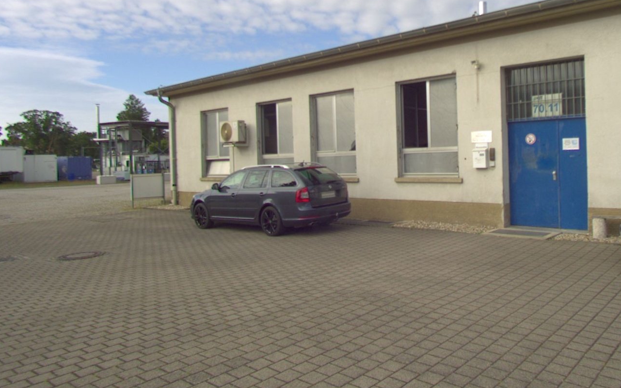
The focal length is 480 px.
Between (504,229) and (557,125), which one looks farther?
(504,229)

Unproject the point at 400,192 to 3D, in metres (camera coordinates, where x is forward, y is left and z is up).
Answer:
(11.24, -2.13, 0.04)

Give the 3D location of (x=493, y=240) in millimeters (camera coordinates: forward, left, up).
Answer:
(8842, -3447, -846)

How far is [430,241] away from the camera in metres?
9.19

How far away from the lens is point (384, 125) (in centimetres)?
1144

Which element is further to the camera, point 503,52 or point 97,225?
point 97,225

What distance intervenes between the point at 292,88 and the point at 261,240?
4.90 meters

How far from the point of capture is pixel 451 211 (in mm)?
10338

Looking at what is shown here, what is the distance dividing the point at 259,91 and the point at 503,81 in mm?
7713

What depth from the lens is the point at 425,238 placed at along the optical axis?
9.41 m

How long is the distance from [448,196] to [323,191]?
2755mm

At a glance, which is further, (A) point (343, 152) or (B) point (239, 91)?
(B) point (239, 91)

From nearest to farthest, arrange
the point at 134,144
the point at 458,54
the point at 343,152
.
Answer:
the point at 458,54 < the point at 343,152 < the point at 134,144

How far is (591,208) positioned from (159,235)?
389 inches

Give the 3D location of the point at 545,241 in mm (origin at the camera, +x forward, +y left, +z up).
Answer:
(8279, -4176, -834)

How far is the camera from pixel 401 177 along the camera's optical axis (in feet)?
37.1

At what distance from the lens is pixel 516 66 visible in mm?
9027

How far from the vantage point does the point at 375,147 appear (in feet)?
38.3

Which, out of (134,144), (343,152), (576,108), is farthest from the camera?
(134,144)

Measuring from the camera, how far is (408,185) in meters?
11.0

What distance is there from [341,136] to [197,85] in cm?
582

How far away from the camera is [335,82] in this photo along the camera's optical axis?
492 inches

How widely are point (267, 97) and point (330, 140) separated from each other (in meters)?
2.72
